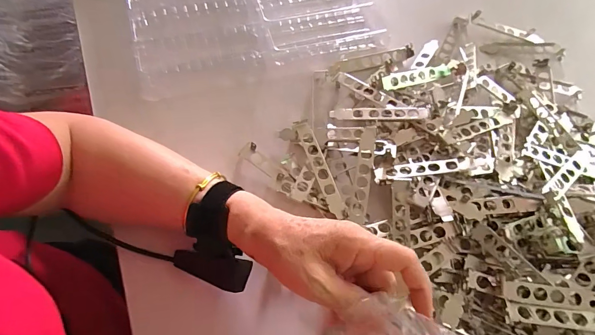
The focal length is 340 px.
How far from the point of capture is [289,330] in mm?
340

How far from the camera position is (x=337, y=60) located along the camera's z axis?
1.537 ft

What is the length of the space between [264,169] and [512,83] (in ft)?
1.196

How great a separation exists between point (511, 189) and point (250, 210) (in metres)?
0.284

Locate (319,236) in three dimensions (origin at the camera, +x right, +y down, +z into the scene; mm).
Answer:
(18, 54, 268)

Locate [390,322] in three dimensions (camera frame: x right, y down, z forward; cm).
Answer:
(7.1, 11.8, 26.2)

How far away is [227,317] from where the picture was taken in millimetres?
341

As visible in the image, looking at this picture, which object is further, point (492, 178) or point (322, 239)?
point (492, 178)

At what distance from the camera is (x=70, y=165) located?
0.325 m

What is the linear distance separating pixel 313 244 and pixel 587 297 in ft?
0.906

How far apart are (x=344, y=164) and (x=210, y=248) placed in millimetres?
177

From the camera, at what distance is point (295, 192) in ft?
1.250

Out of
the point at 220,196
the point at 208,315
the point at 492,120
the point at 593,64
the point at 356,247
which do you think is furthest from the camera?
the point at 593,64

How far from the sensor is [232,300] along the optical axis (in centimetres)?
34.5

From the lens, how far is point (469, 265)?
355 millimetres

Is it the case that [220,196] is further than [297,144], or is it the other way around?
[297,144]

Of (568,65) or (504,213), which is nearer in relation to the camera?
(504,213)

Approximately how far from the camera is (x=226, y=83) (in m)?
0.451

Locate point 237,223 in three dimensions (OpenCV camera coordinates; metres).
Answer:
(-0.051, 0.047, 0.292)

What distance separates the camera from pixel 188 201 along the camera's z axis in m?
0.306

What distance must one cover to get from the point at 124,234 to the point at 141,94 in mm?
182

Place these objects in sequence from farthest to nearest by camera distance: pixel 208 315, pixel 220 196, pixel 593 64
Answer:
1. pixel 593 64
2. pixel 208 315
3. pixel 220 196

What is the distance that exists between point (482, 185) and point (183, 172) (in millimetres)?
313
